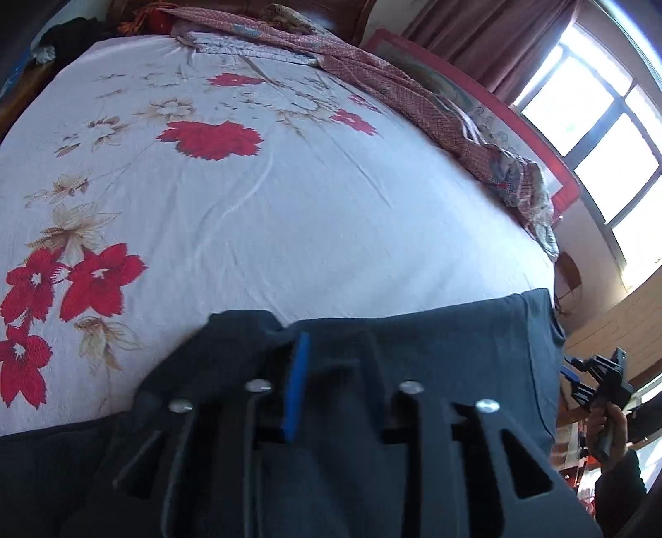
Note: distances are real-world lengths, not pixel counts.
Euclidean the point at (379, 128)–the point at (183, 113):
39.4 centimeters
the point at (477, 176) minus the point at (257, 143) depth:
43.1 centimeters
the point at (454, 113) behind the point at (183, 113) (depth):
44.3 centimeters
